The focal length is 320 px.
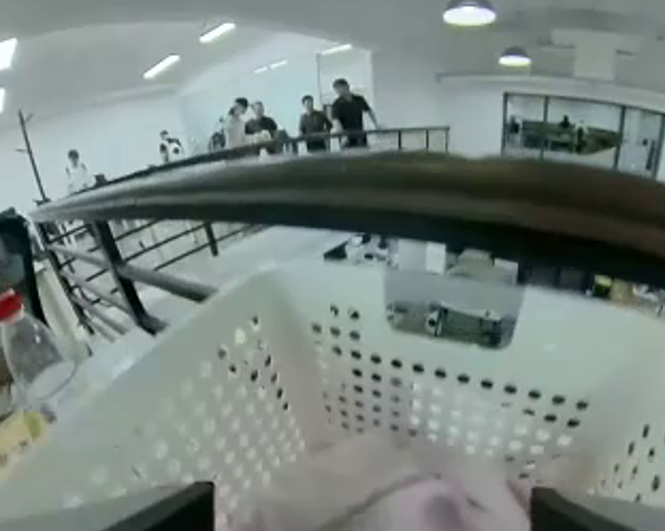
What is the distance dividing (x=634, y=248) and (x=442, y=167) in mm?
165

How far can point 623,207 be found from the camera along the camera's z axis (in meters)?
0.180

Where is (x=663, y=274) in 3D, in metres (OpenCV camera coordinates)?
(0.238, -0.007, 0.165)

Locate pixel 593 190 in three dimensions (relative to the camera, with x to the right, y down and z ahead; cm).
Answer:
(18.7, -6.4, 19.4)

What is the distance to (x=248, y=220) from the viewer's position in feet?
1.438

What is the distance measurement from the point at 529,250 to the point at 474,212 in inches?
2.19

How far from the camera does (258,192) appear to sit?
1.304 ft

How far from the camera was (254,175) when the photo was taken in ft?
1.317

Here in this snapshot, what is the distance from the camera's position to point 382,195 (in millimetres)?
299

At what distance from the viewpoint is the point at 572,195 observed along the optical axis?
20.3 centimetres

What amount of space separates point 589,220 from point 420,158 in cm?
15.1

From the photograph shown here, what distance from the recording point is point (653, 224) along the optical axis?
166 mm

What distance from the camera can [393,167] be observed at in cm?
29.4

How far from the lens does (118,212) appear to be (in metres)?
0.681

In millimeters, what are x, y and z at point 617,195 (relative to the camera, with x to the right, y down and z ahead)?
(202, -62, 184)
